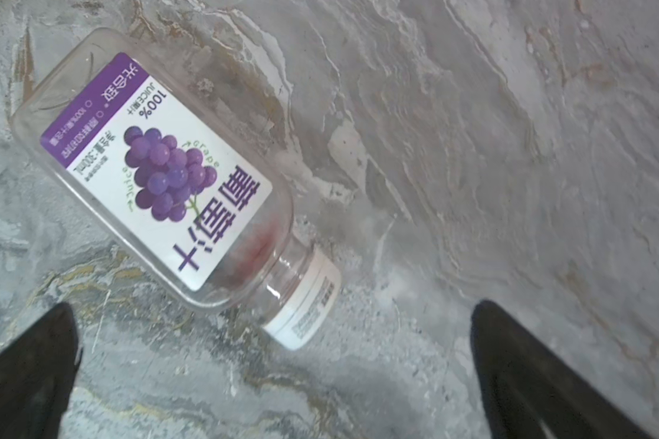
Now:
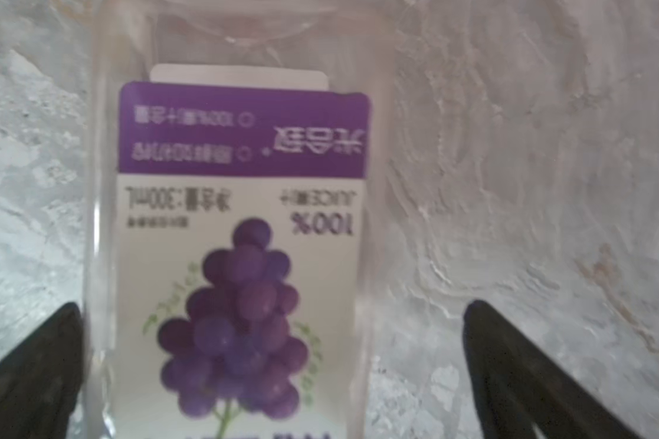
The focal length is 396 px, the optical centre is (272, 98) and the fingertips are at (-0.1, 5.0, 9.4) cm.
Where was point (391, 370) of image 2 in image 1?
[425, 332]
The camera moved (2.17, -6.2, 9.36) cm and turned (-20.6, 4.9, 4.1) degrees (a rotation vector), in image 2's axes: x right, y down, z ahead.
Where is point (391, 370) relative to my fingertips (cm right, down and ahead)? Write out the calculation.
In image 1: (425, 332)
Lens distortion: small
With the camera's turn undone = (425, 332) rotated by (20.6, -4.9, -4.1) degrees = (380, 156)
Shift in y = 156 − 370 = -214 px
Pixels from centre = 156 − 98 = 58 px
Depth = (focal length × move down − pixels from centre × move ahead) ÷ shift = (396 × (-6.2) − 58 × 9.36) ÷ (-214) = (-2455.2 − 542.88) ÷ (-214) = -2998.08 ÷ (-214) = 14.0 cm
Right of the camera ≈ 4.2 cm
Down from the camera ≈ 9.1 cm
From the fingertips = (right, down, depth) − fingertips = (4.2, 9.1, 14.0) − (-0.1, 5.0, 9.4) = (4.3, 4.1, 4.6) cm
Between the fingers? no
